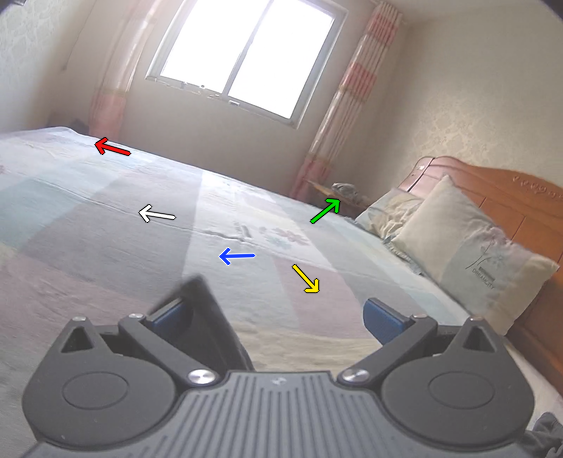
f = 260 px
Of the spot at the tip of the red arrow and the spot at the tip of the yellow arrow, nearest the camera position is the spot at the tip of the yellow arrow.
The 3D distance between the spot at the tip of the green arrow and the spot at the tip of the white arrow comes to 55 in.
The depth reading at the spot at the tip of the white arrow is 19 in.
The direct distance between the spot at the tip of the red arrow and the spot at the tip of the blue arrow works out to 34 in.
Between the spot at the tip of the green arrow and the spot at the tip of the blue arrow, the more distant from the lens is the spot at the tip of the green arrow.
